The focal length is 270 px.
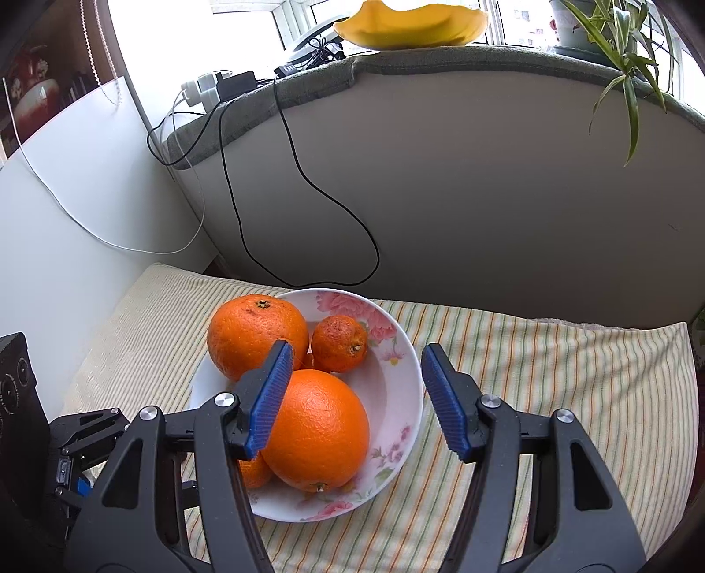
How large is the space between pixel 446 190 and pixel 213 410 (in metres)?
0.325

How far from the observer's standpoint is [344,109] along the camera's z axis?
27.0 cm

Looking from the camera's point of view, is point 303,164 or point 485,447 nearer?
point 485,447

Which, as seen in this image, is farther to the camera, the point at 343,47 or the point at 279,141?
the point at 343,47

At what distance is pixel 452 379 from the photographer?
86 millimetres

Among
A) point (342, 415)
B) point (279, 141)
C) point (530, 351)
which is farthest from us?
point (279, 141)

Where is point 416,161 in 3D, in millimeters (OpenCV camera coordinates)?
(73, -139, 294)

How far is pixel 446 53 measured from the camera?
18.8 cm

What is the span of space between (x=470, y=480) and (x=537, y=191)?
0.998 ft

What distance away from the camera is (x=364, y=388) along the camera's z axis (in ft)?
0.576

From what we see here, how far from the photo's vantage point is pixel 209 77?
30.9cm

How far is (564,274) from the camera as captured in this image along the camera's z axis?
12.73 inches

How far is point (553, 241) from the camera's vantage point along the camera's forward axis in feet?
0.971

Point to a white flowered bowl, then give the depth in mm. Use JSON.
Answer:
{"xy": [397, 388], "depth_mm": 156}

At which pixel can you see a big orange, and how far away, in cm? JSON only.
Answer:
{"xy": [257, 336], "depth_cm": 15.2}

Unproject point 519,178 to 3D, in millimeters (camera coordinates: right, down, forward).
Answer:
(192, -116, 258)

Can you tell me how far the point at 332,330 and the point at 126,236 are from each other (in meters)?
0.496

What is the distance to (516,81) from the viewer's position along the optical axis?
179 millimetres

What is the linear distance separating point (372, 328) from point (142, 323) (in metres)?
0.351
